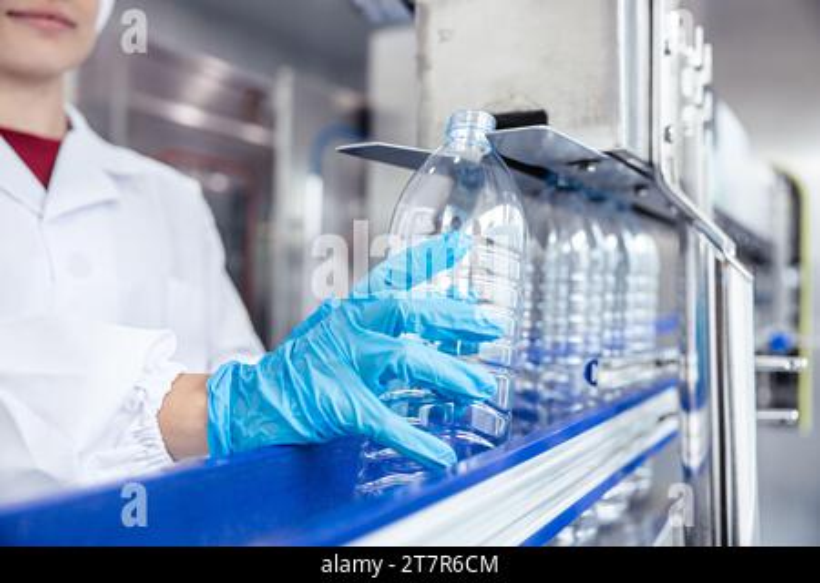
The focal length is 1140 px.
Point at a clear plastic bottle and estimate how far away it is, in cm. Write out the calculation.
Pixel: (478, 276)
Edge pixels: (423, 472), (481, 112)
Size in the image = √((481 - 423)² + (472 - 112)²) = 365 px
Physical size ≈ 24.7 cm
Depth = focal length × physical size / size in the image = 1140 × 24.7 / 365 = 77.1 cm
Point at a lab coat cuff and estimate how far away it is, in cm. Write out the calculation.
Pixel: (150, 414)
Edge pixels: (148, 469), (159, 367)
Size in the image = √((159 - 148)² + (469 - 367)²) = 103 px
Physical size ≈ 6.9 cm
Depth = focal length × physical size / size in the image = 1140 × 6.9 / 103 = 76.4 cm
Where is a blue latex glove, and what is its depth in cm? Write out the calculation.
Pixel: (358, 365)
Edge pixels: (208, 441), (474, 306)
Size in the image = √((474 - 208)² + (441 - 306)²) = 298 px
Physical size ≈ 18.5 cm
Depth = focal length × physical size / size in the image = 1140 × 18.5 / 298 = 70.8 cm
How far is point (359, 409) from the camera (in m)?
0.681
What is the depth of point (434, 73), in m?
0.840
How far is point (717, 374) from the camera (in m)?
0.801
